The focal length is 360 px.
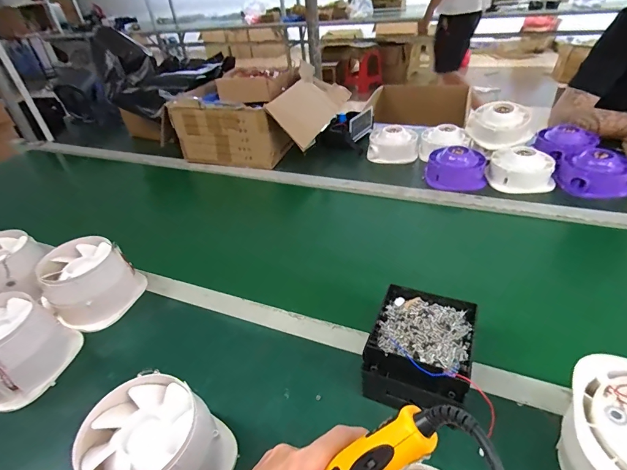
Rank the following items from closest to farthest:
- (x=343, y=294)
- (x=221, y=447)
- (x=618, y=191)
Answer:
1. (x=221, y=447)
2. (x=618, y=191)
3. (x=343, y=294)

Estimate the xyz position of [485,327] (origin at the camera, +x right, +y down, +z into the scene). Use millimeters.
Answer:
(499, 267, 1042)

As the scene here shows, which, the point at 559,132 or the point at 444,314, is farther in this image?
the point at 559,132

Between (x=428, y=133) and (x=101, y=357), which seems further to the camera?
(x=428, y=133)

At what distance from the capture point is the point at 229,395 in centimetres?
48.2

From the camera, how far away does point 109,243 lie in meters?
0.641

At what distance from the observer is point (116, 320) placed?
0.623 m

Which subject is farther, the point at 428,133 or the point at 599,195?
the point at 428,133

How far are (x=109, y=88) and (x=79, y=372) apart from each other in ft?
3.022

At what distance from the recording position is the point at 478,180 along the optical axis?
2.753ft

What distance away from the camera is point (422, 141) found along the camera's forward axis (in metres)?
0.976

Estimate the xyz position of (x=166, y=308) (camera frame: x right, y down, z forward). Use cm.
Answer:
(-25.3, 12.7, 62.1)

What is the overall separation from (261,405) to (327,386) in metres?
0.089

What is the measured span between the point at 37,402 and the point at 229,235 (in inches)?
34.02

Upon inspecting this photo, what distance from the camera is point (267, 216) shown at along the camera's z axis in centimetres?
118.9

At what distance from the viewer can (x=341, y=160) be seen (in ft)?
3.390

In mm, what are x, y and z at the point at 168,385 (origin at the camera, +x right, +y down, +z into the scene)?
(-162, 169, 404)

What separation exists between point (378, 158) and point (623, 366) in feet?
2.320

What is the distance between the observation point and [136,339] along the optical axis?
585mm

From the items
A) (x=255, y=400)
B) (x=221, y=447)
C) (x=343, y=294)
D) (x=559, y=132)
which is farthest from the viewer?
(x=343, y=294)

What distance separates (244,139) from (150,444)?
29.82 inches

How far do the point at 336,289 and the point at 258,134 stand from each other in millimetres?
534

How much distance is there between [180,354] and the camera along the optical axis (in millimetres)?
553
